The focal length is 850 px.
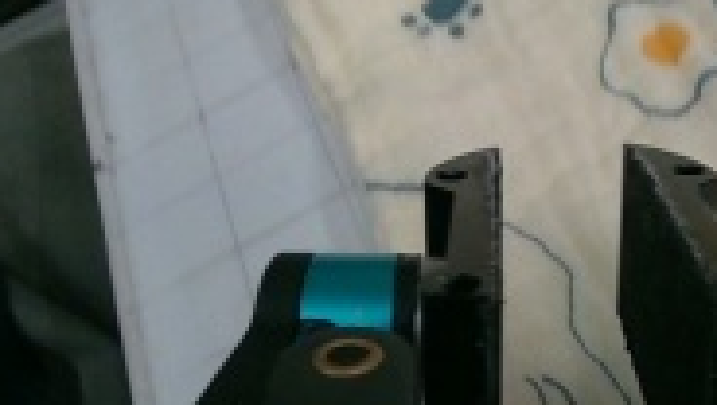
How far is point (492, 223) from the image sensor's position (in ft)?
0.289

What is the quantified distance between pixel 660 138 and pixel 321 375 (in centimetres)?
9.6

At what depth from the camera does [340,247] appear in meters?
0.160

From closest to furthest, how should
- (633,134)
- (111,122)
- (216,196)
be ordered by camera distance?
1. (633,134)
2. (216,196)
3. (111,122)

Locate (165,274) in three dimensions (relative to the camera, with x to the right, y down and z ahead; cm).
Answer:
(-3.7, 1.4, 17.5)

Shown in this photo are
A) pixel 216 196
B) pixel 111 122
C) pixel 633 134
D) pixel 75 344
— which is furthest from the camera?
pixel 75 344

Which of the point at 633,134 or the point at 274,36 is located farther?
the point at 274,36

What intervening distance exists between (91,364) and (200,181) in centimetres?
13.6

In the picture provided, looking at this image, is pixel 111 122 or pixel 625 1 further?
pixel 111 122

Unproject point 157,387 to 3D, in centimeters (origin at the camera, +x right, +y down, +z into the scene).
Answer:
(-3.6, 3.4, 16.1)

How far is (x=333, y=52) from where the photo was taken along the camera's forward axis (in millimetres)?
187

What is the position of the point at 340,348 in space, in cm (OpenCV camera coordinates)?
(-0.1, 1.2, 7.2)

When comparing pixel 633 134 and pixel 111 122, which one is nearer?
pixel 633 134

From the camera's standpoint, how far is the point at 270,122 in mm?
185

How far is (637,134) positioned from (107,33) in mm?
143

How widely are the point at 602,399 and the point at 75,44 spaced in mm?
168

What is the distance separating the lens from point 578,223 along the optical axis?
0.456 ft

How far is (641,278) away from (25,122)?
0.297 m

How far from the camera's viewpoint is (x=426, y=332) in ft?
0.251

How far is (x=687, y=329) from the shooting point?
7.6 centimetres

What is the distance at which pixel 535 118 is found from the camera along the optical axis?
156 millimetres

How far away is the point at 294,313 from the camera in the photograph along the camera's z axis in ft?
0.272

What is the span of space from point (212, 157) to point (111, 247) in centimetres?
2.8
